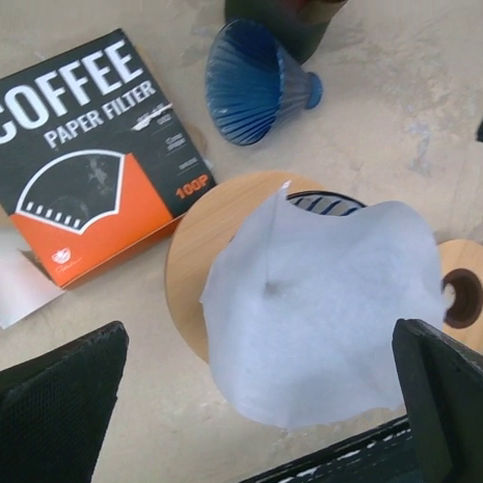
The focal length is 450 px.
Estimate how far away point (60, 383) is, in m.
0.099
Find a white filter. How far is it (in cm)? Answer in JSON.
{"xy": [312, 313], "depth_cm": 16.5}
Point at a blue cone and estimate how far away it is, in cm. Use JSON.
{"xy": [249, 84], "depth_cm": 38.1}
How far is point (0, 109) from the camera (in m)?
0.278
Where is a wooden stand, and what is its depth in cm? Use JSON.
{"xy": [191, 261], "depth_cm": 23.5}
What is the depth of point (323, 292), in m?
0.166
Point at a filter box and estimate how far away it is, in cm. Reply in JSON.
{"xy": [78, 145], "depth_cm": 29.3}
